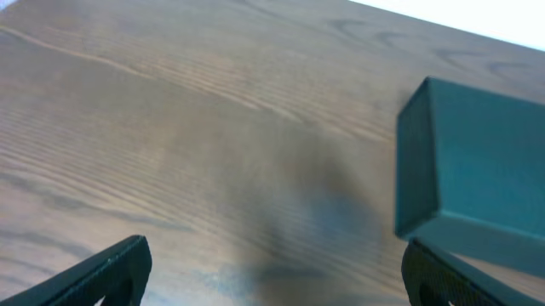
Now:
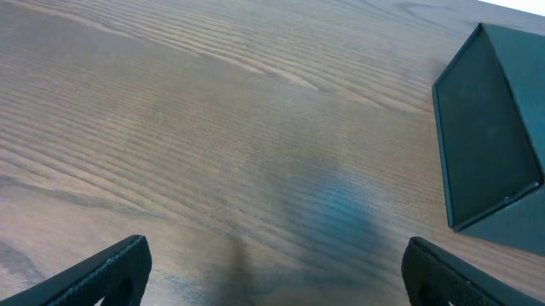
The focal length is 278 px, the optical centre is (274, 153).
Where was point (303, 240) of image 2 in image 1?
[287, 245]
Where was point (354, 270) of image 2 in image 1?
[322, 266]
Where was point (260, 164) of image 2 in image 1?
[257, 187]
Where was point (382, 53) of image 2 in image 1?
[358, 86]
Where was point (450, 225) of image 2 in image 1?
[395, 232]
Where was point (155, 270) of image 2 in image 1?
[185, 267]
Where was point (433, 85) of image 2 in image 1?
[396, 115]
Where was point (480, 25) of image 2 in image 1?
[427, 78]
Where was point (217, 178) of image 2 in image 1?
[226, 199]
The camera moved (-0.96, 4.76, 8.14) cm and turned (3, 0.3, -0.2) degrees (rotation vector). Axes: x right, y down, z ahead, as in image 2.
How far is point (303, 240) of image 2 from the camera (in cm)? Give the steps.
In image 1: (287, 245)
Lens distortion: small
With the camera's turn undone = (287, 245) rotated by (-3, -0.3, 0.2) degrees = (285, 261)
Shift in y = 261 - 240 = 21 px
Pixels from centre = 261 - 153 = 108 px
Depth = (focal length * move down - pixels from centre * move ahead) / shift = (278 * 4.76 - 108 * 8.14) / 21 = (1323.28 - 879.12) / 21 = 444.16 / 21 = 21.2 cm
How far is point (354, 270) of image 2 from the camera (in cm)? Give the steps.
In image 1: (322, 266)
Lens distortion: small
With the camera's turn undone = (322, 266) rotated by (-3, -0.3, 0.2) degrees = (321, 283)
Shift in x = 321 - 354 = -33 px
Pixels from centre = 321 - 274 = 47 px
Depth = (focal length * move right - pixels from centre * move ahead) / shift = (278 * (-0.96) - 47 * 8.14) / (-33) = (-266.88 - 382.58) / (-33) = -649.46 / (-33) = 19.7 cm
